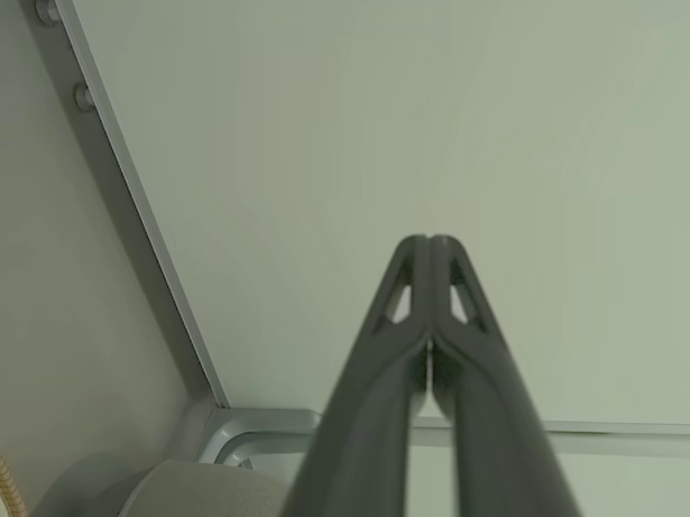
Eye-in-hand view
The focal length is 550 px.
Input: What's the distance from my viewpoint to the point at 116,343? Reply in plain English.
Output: From where the picture was taken, the point at 116,343 is about 83.1 centimetres away.
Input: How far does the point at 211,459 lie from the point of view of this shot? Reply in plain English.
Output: The point at 211,459 sits 97.0 centimetres from the camera.
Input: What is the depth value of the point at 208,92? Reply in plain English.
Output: The distance from the camera to the point at 208,92 is 64.6 centimetres.
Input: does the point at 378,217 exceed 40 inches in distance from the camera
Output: No
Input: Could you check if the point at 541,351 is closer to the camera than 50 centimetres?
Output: No
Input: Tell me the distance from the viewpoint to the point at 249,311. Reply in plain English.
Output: The point at 249,311 sits 84.7 centimetres from the camera.
